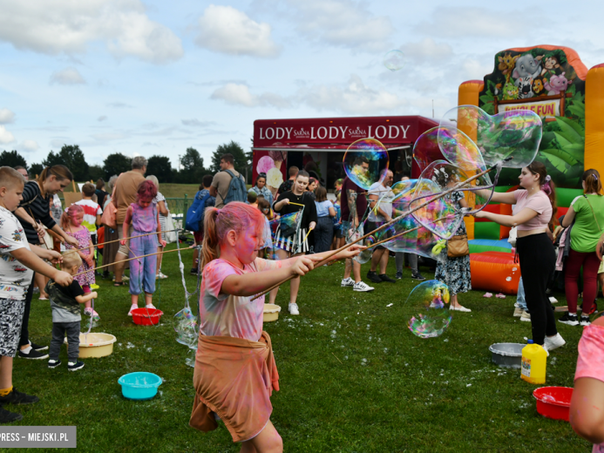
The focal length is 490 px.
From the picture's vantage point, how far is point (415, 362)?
464 centimetres

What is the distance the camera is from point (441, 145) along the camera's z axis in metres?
3.81

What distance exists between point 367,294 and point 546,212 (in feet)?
11.9

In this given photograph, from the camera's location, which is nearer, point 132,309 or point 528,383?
point 528,383

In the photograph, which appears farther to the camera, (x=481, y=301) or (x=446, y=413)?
(x=481, y=301)

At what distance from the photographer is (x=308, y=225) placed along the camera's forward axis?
6.46m

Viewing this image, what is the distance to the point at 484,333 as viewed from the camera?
565 centimetres

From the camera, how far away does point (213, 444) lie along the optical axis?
3.19 m

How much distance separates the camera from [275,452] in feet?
7.15

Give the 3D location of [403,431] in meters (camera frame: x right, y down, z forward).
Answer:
(0.69, 1.40, 3.34)

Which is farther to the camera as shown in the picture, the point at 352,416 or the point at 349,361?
the point at 349,361

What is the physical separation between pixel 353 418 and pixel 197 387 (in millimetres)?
1701

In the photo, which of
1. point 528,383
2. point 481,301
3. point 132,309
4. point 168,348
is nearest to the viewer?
point 528,383

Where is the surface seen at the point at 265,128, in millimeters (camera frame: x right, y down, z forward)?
(-1068, -2869, 14406)

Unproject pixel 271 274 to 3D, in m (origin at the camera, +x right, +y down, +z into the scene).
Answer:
(-0.12, 0.19, 1.91)

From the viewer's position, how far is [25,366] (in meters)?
4.47

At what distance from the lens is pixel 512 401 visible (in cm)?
383

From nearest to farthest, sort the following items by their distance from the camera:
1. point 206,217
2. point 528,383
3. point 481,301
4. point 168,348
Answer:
point 206,217 → point 528,383 → point 168,348 → point 481,301

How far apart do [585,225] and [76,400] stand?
566cm

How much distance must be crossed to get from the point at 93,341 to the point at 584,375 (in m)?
4.58

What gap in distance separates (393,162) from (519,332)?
8265 mm

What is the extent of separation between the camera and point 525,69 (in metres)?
8.88

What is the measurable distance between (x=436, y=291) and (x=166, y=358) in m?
2.73
